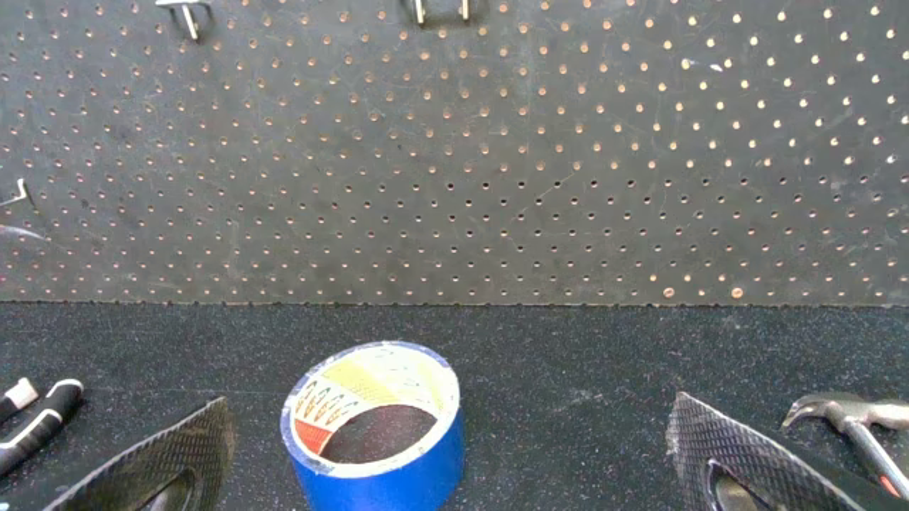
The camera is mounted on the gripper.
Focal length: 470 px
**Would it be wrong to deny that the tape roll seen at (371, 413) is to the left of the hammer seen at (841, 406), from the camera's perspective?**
yes

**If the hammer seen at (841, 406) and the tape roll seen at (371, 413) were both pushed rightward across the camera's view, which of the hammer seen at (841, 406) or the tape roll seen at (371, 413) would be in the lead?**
the hammer

